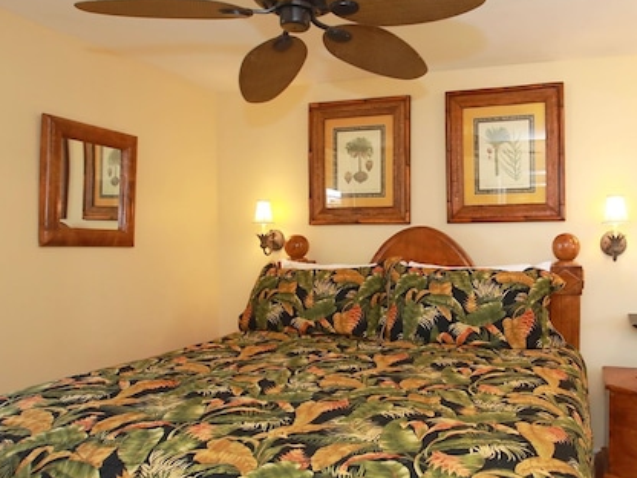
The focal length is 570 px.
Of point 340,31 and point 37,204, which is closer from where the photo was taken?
point 340,31

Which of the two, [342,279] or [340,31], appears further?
[342,279]

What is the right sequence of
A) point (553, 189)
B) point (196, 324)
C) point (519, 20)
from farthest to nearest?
point (196, 324) → point (553, 189) → point (519, 20)

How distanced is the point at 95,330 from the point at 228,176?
4.59 ft

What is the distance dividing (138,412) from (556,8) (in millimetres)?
2315

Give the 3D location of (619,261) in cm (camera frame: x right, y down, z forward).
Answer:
(164, 12, 299)

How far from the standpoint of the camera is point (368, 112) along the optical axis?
355cm

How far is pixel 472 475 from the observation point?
1078 mm

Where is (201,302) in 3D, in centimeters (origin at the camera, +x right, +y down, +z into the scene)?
(-77, 43, 384)

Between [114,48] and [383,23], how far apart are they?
186cm

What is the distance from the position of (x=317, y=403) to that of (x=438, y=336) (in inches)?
43.3

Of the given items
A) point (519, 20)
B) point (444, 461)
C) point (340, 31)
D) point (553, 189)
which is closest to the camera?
point (444, 461)

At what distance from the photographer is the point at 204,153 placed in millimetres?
3901

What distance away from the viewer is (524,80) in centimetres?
321

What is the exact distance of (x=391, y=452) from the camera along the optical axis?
121cm

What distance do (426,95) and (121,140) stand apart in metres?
1.76

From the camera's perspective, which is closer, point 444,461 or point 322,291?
point 444,461

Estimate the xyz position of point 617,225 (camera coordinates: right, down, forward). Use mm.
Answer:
(1630, -71, 2990)

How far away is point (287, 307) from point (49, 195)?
124 centimetres

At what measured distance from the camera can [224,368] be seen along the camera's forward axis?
7.11ft

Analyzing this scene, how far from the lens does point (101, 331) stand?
3.10 metres

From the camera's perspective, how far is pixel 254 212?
3.89 meters

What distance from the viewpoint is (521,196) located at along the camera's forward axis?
3183 mm
